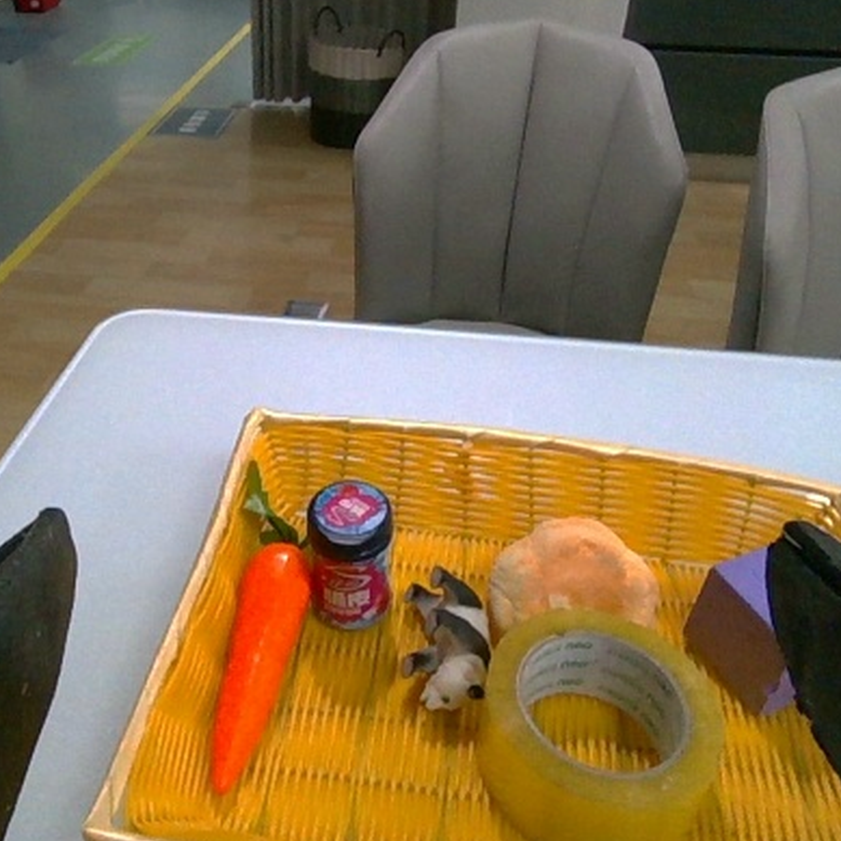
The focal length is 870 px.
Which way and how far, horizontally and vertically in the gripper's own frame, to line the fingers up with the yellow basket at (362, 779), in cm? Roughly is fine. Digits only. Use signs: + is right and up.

1, -32

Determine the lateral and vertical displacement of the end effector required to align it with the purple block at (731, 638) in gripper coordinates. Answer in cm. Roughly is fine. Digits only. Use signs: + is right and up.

20, -29

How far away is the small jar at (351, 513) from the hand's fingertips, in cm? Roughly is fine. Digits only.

36

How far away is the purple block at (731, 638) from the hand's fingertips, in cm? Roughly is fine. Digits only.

43

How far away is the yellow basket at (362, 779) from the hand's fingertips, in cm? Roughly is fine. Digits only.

37

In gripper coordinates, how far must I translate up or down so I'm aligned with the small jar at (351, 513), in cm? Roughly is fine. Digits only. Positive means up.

-23

